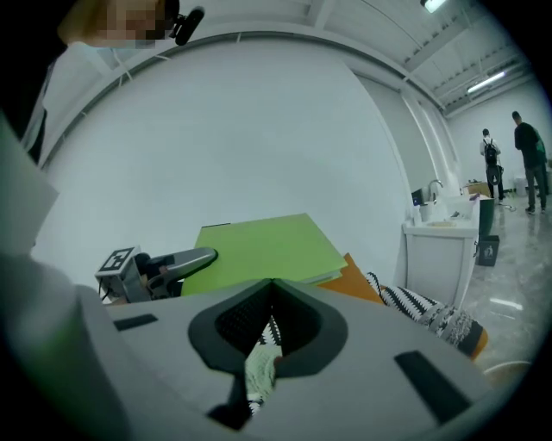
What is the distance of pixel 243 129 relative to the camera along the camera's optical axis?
1.859 feet

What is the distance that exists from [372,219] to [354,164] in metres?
0.331

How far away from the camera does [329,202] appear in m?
0.615

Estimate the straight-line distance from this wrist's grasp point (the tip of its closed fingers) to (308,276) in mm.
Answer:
94

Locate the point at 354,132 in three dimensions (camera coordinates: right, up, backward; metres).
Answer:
(0.506, 0.540, -0.663)

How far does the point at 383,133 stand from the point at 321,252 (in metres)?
1.137

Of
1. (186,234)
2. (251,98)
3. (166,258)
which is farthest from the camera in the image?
(251,98)

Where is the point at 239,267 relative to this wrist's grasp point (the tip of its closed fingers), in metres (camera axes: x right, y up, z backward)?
(-0.045, -0.022, -0.075)

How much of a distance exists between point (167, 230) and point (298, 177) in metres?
0.670

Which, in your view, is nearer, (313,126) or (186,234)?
(186,234)

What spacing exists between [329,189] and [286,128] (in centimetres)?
38.5

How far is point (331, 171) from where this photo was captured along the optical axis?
2.046 ft

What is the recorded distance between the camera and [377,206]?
664mm

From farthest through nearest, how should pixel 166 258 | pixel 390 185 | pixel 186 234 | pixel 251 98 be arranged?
pixel 390 185
pixel 251 98
pixel 186 234
pixel 166 258

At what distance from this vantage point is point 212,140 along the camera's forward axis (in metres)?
0.545

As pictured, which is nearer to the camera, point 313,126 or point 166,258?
point 166,258

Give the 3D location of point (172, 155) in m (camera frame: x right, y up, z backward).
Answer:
(-0.507, 0.308, -0.515)

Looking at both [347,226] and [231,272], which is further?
[347,226]

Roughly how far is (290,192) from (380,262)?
721 mm

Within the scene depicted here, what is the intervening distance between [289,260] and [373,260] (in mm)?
758

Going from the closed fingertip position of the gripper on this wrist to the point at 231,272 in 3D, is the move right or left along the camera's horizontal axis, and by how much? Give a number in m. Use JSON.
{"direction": "left", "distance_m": 0.055}

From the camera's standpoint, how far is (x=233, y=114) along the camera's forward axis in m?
0.561

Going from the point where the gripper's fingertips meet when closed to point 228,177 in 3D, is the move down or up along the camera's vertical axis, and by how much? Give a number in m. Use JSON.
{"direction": "up", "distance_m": 0.233}

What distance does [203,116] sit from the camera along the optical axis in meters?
0.539

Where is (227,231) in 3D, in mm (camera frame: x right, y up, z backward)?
(-94, -29, -249)

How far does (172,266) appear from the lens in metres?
0.144

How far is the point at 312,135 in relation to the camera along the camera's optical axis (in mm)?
617
